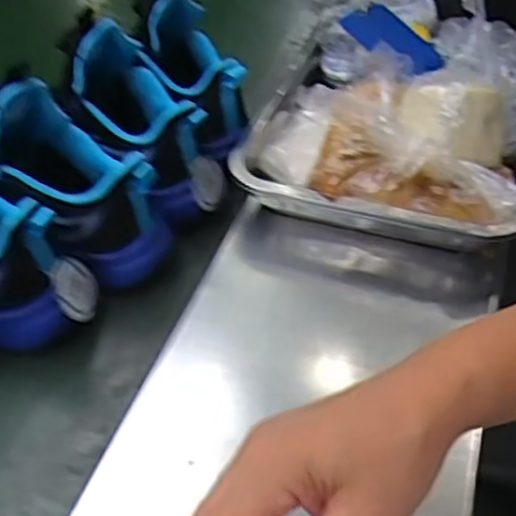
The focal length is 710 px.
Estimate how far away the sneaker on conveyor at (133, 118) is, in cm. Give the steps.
Endpoints: (66, 35), (220, 204)
Real size: about 19.9 cm
Apparent size = sqrt((220 - 66)^2 + (204 - 35)^2) = 229 px
Distance from the camera = focal length * real size / apparent size = 710 * 19.9 / 229 = 61.7 cm
